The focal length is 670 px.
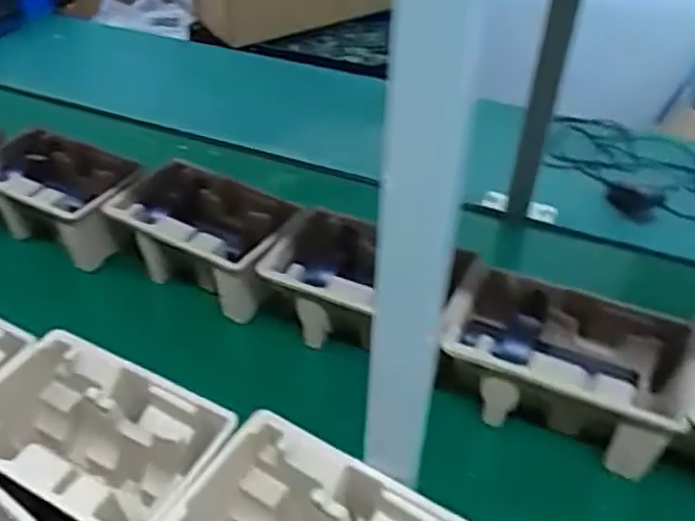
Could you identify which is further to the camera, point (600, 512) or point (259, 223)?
point (259, 223)

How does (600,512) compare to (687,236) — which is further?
(687,236)

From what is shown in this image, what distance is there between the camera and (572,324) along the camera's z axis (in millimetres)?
711

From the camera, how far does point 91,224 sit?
33.53 inches

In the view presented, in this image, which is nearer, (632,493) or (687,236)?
(632,493)

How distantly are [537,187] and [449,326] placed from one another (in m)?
0.407

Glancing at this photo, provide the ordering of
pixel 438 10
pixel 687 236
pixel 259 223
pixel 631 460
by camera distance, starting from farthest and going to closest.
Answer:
1. pixel 687 236
2. pixel 259 223
3. pixel 631 460
4. pixel 438 10

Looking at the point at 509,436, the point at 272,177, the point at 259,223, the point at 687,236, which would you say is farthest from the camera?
the point at 272,177

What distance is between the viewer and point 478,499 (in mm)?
683

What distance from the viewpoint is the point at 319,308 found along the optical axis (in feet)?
2.505

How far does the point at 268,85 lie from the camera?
137.3cm

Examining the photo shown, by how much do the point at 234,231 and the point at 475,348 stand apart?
348 millimetres

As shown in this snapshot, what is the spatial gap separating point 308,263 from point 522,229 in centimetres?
38.8

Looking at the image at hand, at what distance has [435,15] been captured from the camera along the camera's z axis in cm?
59.4

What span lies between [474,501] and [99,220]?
55.5 centimetres

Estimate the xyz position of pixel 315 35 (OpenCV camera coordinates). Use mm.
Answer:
(-85, -586, 1750)

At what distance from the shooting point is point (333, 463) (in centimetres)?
55.4

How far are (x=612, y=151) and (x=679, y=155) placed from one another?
0.097 m

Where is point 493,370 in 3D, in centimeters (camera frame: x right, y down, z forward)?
(13.9, 10.5, 65.5)

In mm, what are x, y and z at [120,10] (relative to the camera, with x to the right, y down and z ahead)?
(-900, -989, 2610)

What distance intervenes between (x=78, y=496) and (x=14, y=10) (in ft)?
4.682

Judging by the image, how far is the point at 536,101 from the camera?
94.2cm

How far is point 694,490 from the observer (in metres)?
0.681
